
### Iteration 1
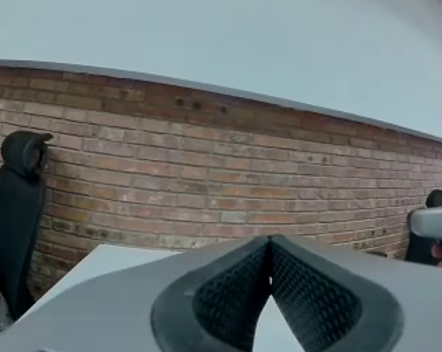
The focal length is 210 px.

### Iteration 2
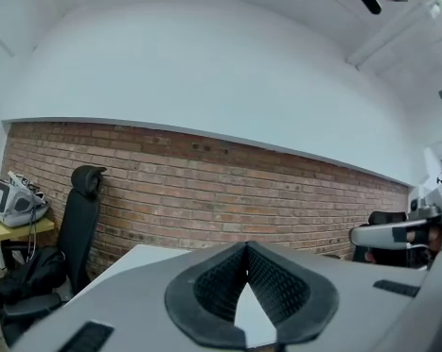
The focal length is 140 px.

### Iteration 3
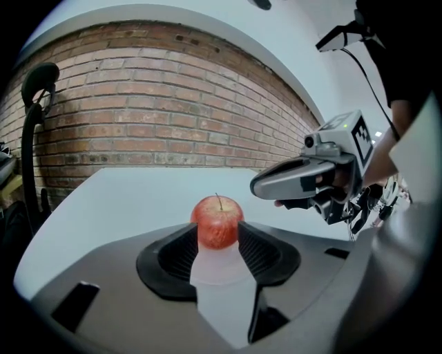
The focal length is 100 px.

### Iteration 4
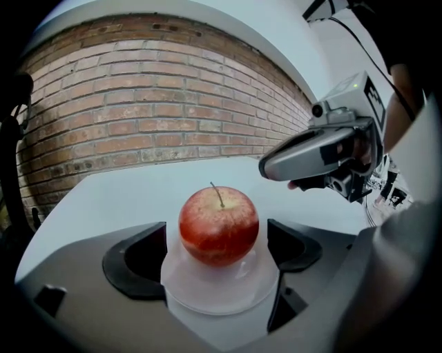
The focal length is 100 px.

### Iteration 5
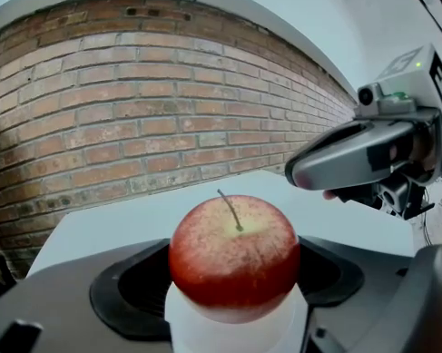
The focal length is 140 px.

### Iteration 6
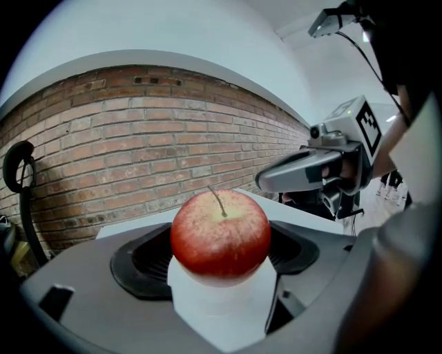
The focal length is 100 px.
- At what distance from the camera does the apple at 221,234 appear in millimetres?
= 51
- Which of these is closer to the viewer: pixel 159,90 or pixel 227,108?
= pixel 159,90
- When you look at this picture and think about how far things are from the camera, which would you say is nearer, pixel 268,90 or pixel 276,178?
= pixel 276,178
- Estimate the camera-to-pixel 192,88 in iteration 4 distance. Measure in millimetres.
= 350
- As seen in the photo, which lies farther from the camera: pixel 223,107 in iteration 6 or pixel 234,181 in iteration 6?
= pixel 234,181 in iteration 6
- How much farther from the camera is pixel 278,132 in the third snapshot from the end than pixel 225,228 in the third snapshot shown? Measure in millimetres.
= 630
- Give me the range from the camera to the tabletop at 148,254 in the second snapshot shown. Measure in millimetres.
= 673
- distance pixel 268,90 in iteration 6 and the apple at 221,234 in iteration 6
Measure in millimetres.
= 889
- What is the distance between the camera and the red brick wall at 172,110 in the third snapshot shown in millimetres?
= 373
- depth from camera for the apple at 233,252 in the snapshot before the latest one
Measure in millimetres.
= 66
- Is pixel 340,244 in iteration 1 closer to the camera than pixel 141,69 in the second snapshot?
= nope
